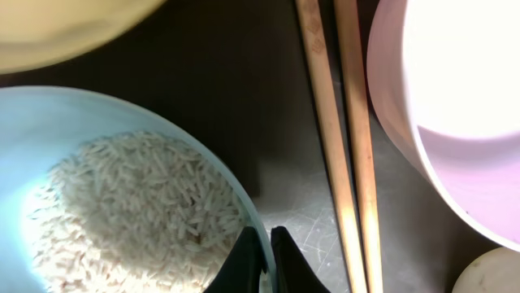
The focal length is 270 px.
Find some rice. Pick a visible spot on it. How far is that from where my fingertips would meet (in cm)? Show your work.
Where the fingertips would meet: at (259, 240), depth: about 9.5 cm
Rice: at (138, 218), depth: about 10.9 cm
Forward = object depth - fingertip depth = 10.9 - 9.5 = 1.4 cm
Right of the fingertips: about -5.0 cm
Down from the fingertips: about -0.4 cm
Distance = sqrt(forward^2 + right^2 + down^2) = sqrt(1.4^2 + (-5.0)^2 + (-0.4)^2) = 5.2 cm
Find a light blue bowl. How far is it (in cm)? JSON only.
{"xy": [54, 118], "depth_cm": 9.6}
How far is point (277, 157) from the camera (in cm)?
11.1
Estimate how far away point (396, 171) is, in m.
0.116
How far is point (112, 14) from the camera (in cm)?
9.2
